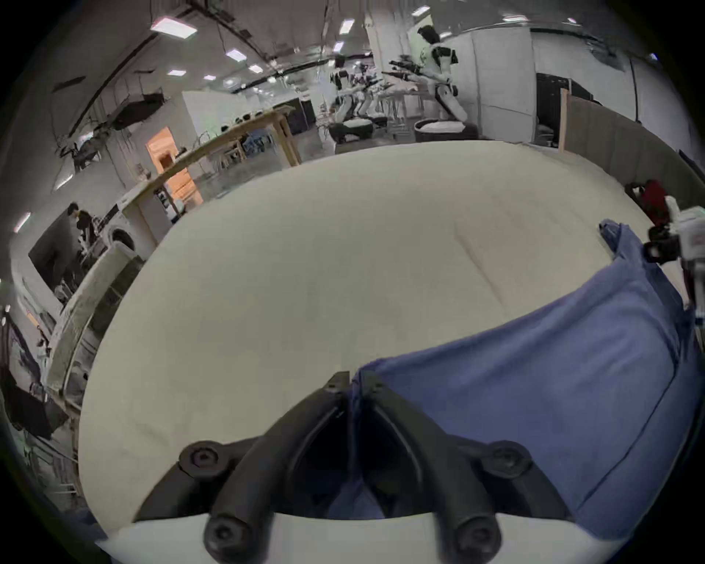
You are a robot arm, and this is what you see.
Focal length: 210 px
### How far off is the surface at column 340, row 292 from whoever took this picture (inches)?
8.9 in, roughly.

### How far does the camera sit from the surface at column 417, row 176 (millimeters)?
412 mm from the camera.

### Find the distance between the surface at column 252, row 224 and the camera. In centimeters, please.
It's 40.8 cm away.

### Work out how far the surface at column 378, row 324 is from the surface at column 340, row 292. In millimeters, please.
Close to 60 mm.

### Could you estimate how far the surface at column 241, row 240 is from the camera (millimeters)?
Somewhere near 372 mm.

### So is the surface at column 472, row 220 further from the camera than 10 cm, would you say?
Yes.

